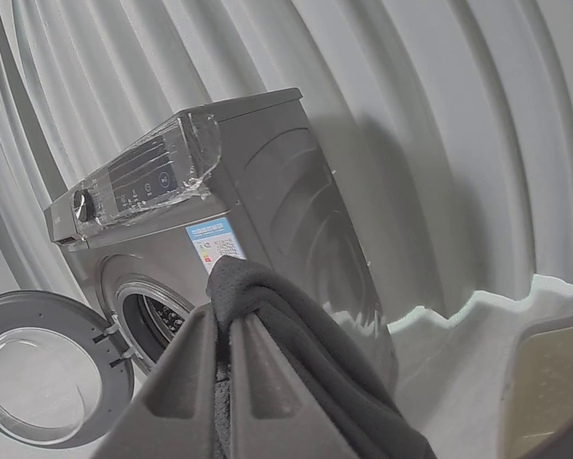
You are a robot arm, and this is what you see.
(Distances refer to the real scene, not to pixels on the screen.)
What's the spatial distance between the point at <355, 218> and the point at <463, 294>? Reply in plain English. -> Around 0.455 metres.
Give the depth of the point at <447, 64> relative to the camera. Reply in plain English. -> Looks like 0.626 metres.
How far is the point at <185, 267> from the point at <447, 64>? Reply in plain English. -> My estimate is 0.756 metres.
